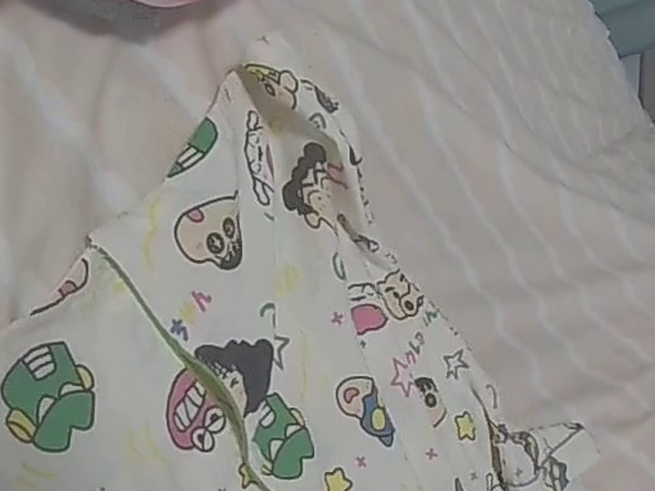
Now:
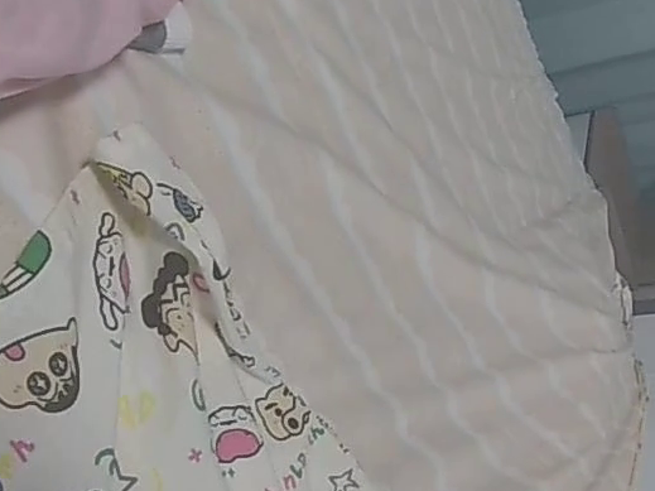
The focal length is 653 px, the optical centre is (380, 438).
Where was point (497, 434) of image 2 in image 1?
[583, 339]
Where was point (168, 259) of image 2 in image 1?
[307, 149]
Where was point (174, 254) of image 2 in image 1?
[314, 144]
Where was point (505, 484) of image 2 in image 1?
[593, 384]
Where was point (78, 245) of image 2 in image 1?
[234, 134]
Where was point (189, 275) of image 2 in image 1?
[326, 163]
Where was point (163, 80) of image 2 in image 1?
[282, 6]
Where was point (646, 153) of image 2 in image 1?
out of view
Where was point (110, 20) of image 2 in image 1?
out of view
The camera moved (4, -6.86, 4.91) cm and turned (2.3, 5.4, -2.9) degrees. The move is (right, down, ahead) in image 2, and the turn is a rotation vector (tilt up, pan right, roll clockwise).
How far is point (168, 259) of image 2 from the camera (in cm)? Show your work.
Match in image 1: (307, 149)
Lens distortion: too large to triangulate
Depth by eye ≈ 33.2 cm
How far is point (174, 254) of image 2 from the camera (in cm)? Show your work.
Match in image 1: (314, 144)
Lens distortion: too large to triangulate
Depth by eye ≈ 33.1 cm
